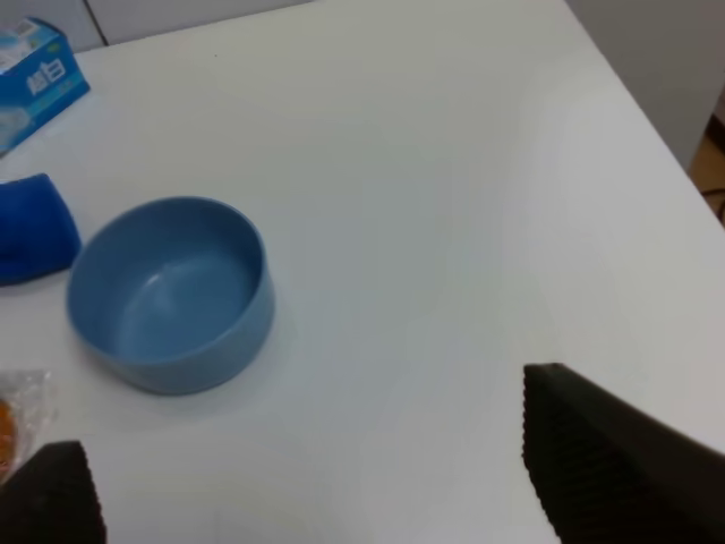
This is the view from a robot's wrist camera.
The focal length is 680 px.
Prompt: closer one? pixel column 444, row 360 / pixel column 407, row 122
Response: pixel column 444, row 360

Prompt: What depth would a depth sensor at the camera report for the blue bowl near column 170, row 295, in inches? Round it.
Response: 16

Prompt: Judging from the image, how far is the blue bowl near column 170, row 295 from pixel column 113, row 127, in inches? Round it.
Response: 7

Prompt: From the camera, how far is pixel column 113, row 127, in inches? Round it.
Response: 21

